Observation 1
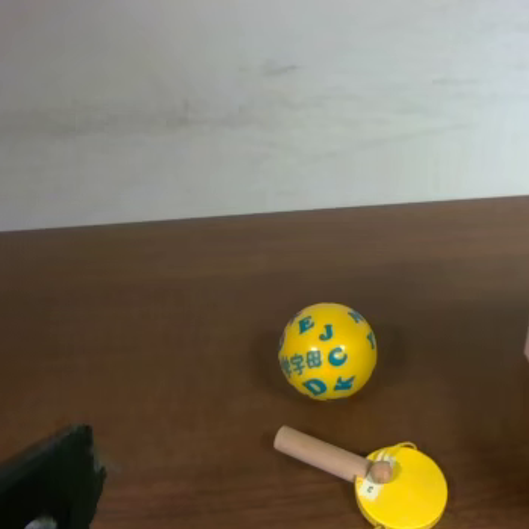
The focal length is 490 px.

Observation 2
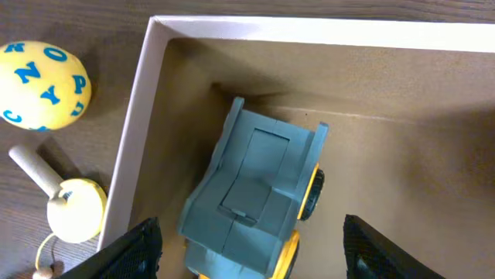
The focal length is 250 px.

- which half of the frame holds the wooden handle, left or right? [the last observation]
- Left.
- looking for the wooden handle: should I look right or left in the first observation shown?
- Right.
